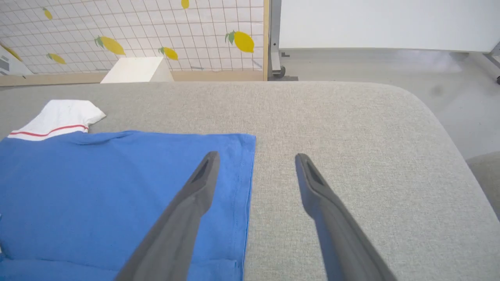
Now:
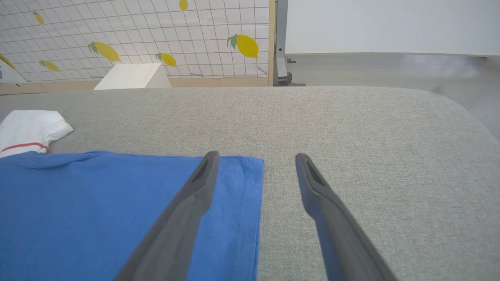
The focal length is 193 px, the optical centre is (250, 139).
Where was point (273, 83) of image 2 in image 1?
[268, 76]
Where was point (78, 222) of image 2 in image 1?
[124, 179]
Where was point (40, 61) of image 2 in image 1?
[47, 54]
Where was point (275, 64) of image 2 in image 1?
[270, 58]
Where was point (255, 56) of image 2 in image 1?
[251, 51]
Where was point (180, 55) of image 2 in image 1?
[181, 49]
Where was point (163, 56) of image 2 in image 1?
[166, 50]
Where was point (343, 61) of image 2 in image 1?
[333, 55]
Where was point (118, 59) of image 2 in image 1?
[123, 53]
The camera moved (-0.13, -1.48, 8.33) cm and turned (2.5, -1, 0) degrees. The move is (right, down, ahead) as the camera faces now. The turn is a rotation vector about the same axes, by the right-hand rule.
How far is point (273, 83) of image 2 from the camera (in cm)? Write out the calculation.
Same point in image 1: (268, 76)
Lens distortion: small
Without the rotation = (268, 76) rotated by (-2.5, 1, 0) degrees = (271, 85)
Shift in x = 271 - 273 = -2 px, too small to triangulate
Depth ≈ 88.5 cm
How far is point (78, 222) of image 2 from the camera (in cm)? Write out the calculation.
Same point in image 1: (124, 179)
Lens distortion: too large to triangulate
Depth ≈ 18.6 cm
